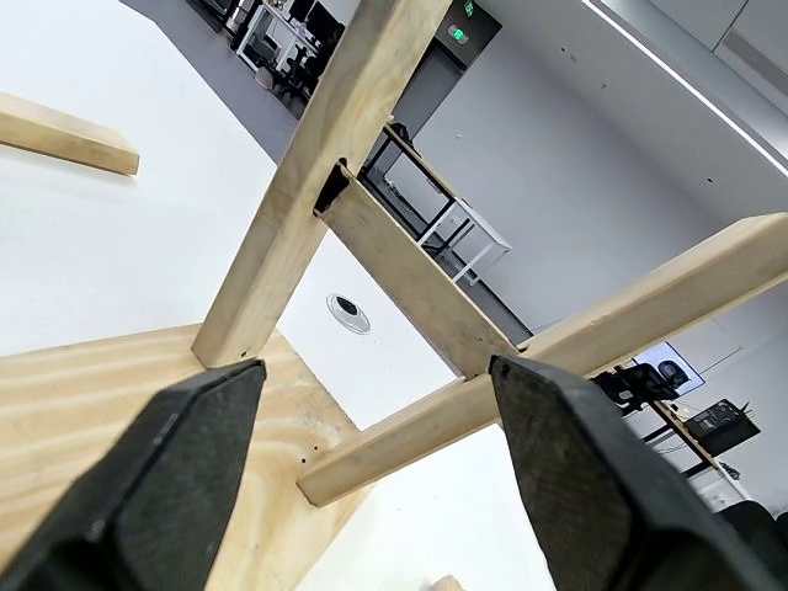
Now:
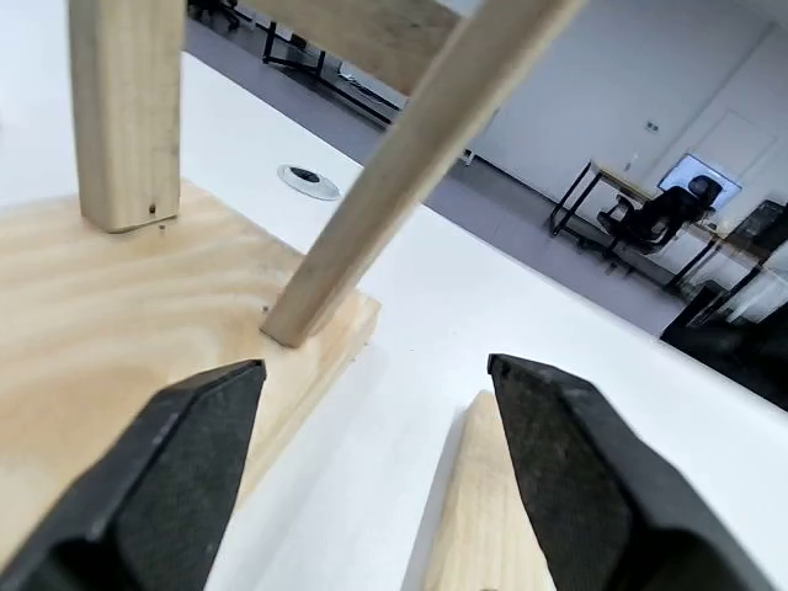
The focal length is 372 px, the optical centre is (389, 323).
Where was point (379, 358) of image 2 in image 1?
[375, 518]
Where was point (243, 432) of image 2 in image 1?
on the gripper
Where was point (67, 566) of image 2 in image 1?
on the gripper
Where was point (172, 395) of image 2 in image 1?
on the gripper
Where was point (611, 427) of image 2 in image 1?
on the gripper
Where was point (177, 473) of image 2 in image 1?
on the gripper
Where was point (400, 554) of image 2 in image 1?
out of view
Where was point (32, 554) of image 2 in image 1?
on the gripper
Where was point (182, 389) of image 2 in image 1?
on the gripper
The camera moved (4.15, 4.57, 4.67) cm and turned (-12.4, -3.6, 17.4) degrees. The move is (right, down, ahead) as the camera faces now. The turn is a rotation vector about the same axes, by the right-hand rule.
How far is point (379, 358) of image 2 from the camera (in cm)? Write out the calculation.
Match in image 1: (375, 518)
Lens distortion: small
Corrected for the turn = (375, 518) rotated by (12.4, 3.6, -17.4) degrees = (441, 419)
Parallax in x = 441 − 379 = 62 px
Pixels from centre = 441 − 389 = 52 px
Depth = (focal length × move right − pixels from centre × move ahead) ÷ parallax = (372 × 4.15 − 52 × 4.67) ÷ 62 = (1543.8 − 242.84) ÷ 62 = 1300.96 ÷ 62 = 21.0 cm
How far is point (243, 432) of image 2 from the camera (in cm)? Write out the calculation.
Match in image 1: it moves with the camera, so can't triangulate
Depth ≈ 8.8 cm
